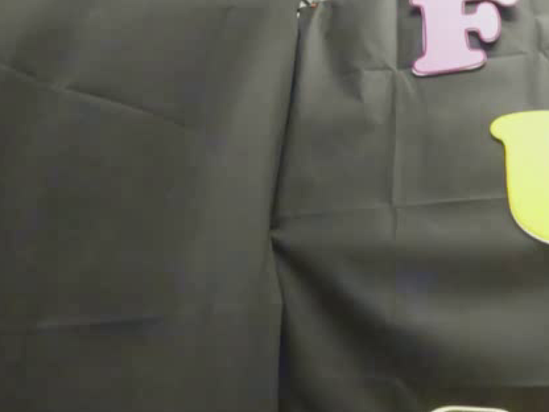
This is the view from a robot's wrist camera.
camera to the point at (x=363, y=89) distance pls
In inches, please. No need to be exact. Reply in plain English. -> The point at (x=363, y=89) has a depth from the camera of 40 inches.
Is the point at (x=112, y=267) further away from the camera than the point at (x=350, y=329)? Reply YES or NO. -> NO
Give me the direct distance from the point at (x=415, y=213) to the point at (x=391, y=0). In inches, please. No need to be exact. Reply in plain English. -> In the real scene, the point at (x=415, y=213) and the point at (x=391, y=0) are separated by 30 inches, point to point.
